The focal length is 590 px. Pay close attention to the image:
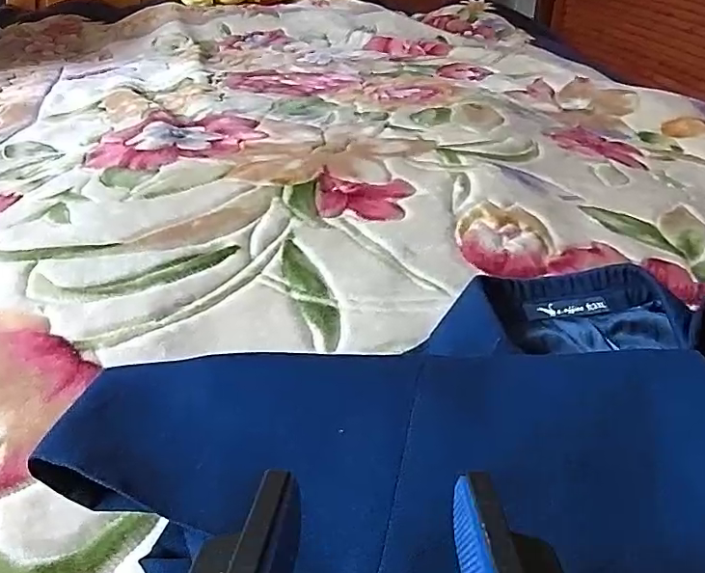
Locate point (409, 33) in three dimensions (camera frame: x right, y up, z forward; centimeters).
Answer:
(12.1, 57.1, 125.6)

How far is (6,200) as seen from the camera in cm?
49.4

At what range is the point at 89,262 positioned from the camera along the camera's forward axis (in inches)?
15.21

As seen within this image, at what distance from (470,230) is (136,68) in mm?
760

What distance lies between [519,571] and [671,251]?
46.6cm

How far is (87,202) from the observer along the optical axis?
1.572ft

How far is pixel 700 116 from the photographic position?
28.92 inches

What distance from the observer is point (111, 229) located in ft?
1.424

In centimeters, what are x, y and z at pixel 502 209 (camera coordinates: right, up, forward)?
(12.6, 6.6, 49.3)

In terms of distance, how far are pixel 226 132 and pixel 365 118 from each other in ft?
0.583

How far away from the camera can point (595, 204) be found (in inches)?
21.00

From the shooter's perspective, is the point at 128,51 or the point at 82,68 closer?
the point at 82,68

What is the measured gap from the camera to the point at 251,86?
855 millimetres

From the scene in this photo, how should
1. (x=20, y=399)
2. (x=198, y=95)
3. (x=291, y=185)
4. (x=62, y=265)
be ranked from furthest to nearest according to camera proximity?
(x=198, y=95) > (x=291, y=185) > (x=62, y=265) > (x=20, y=399)

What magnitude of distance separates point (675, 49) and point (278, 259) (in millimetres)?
1136

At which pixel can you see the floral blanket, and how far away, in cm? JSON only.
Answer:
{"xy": [239, 158], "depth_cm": 56.5}

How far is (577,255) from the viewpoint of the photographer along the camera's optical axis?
1.443 ft

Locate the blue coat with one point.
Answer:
(489, 449)

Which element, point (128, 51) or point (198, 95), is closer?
point (198, 95)
